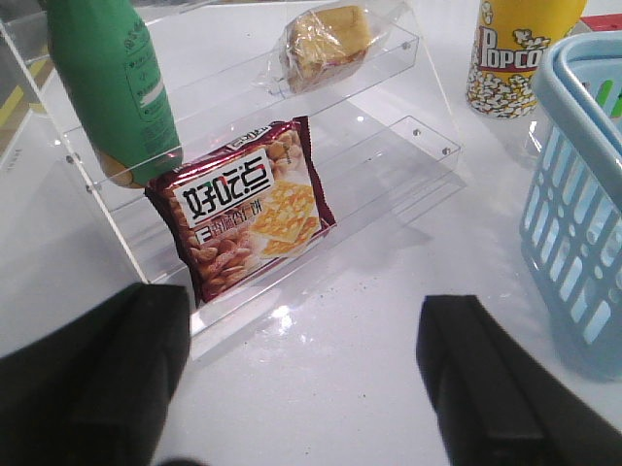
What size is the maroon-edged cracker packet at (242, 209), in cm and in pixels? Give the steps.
Actual size ≈ 13.3 cm
Opposite edges: (175, 243), (315, 173)
Apparent size = sqrt((315 - 175)^2 + (243 - 173)^2) = 157 px
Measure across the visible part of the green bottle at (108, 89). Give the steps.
Actual size ≈ 6.2 cm
Opposite edges: (71, 100), (160, 74)
Apparent size = sqrt((160 - 71)^2 + (100 - 74)^2) = 93 px
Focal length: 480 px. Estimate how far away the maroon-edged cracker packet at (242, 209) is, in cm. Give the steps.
Distance from the camera = focal length * actual size / apparent size = 480 * 13.3 / 157 = 40.7 cm
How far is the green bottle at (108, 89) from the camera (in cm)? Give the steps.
Distance from the camera = focal length * actual size / apparent size = 480 * 6.2 / 93 = 32.0 cm
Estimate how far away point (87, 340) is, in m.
0.09
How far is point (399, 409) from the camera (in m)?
0.36
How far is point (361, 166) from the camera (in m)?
0.54
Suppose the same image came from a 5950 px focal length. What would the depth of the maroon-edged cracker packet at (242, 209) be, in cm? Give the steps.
Distance from the camera = focal length * actual size / apparent size = 5950 * 13.3 / 157 = 504.0 cm
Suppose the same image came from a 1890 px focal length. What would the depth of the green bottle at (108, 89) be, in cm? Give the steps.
Distance from the camera = focal length * actual size / apparent size = 1890 * 6.2 / 93 = 126.0 cm
